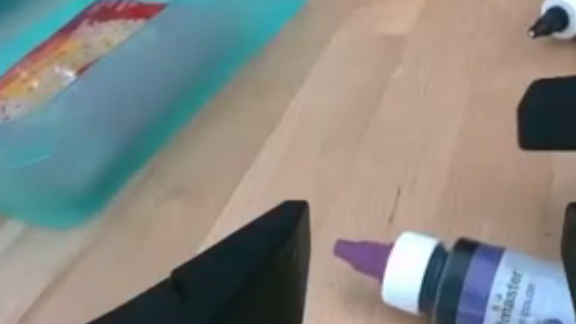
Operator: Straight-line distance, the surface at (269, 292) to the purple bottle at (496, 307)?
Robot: Best guess: 0.140 m.
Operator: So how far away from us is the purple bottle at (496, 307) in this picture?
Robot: It's about 0.199 m away.
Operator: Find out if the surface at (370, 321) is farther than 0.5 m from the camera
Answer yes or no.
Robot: No
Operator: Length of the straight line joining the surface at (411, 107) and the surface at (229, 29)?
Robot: Close to 0.113 m.
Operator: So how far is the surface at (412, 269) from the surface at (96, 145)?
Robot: It comes to 0.153 m.
